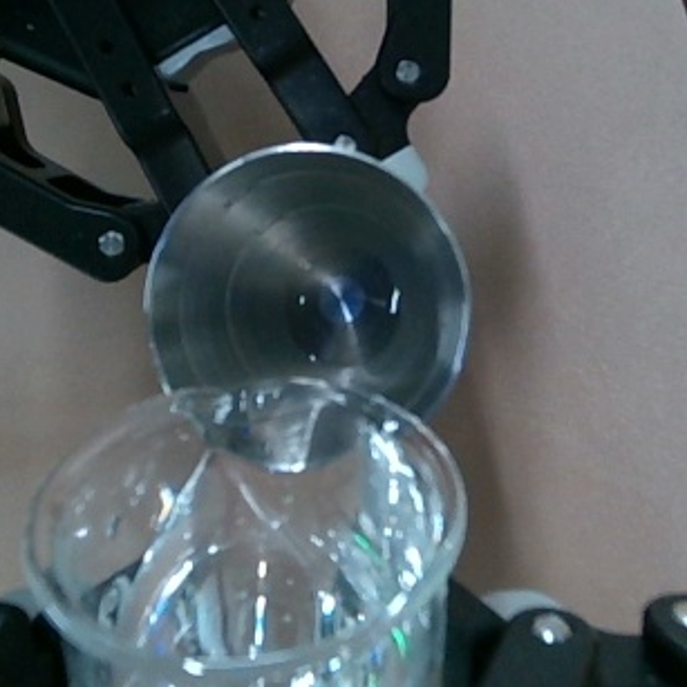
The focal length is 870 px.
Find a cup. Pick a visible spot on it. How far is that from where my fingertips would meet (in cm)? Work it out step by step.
Where the fingertips would meet: pixel (297, 543), depth ≈ 16.4 cm
Cup: pixel (242, 553), depth ≈ 13.5 cm
Ahead = object depth − fingertip depth = 13.5 − 16.4 = -2.9 cm
Right of the fingertips ≈ -0.7 cm
Down from the fingertips ≈ -0.9 cm
Straight-line distance = √(ahead² + right² + down²) = √((-2.9)² + (-0.7)² + (-0.9)²) = 3.1 cm
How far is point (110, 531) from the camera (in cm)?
12.9
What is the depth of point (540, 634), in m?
0.109
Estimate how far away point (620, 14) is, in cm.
28.0
